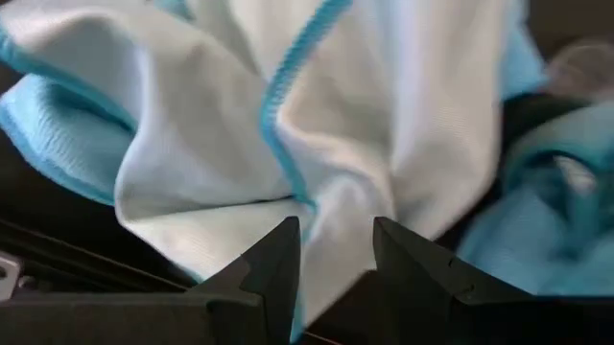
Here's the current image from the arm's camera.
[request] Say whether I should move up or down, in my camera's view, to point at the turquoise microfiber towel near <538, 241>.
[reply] Down.
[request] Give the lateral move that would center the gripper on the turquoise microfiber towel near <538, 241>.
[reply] 11.0 centimeters to the right.
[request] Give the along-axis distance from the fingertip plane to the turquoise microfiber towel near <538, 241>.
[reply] About 4.4 centimeters.
